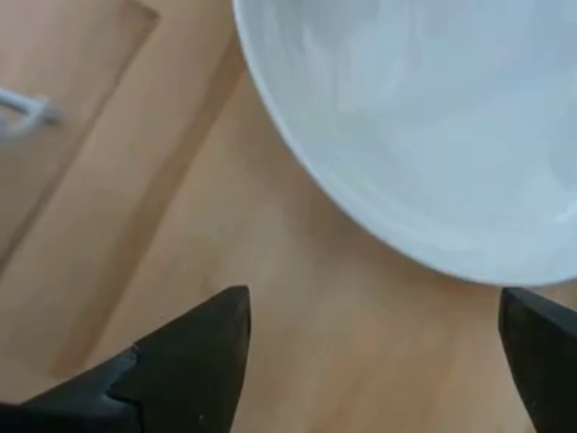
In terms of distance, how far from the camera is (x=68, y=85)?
210 millimetres

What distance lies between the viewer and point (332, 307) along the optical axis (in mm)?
201

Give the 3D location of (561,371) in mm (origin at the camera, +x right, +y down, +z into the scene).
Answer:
(47, 27, 78)

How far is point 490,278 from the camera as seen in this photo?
0.19 m

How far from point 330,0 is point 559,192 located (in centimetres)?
14.0

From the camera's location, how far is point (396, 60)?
0.724 ft

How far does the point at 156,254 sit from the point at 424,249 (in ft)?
0.35

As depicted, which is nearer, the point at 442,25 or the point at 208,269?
the point at 208,269

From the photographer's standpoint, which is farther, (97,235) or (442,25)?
(442,25)

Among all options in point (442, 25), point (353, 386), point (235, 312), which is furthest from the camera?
point (442, 25)

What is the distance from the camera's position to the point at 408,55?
0.22m

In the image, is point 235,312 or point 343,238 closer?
point 235,312

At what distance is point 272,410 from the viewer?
0.624 feet

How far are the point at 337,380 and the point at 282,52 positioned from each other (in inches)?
5.52

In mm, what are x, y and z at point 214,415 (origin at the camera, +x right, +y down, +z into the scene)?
(-13, 34, 84)

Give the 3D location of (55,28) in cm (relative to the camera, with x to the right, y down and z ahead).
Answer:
(-9.8, -8.0, 21.4)

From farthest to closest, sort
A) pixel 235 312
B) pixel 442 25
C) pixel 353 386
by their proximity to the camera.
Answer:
pixel 442 25
pixel 353 386
pixel 235 312

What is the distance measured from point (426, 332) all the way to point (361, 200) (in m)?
0.07

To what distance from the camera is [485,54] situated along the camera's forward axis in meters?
0.23

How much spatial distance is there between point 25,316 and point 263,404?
96mm

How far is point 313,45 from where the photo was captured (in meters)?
0.22

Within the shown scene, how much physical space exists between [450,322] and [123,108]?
0.549ft

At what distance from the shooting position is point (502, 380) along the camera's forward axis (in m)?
0.20
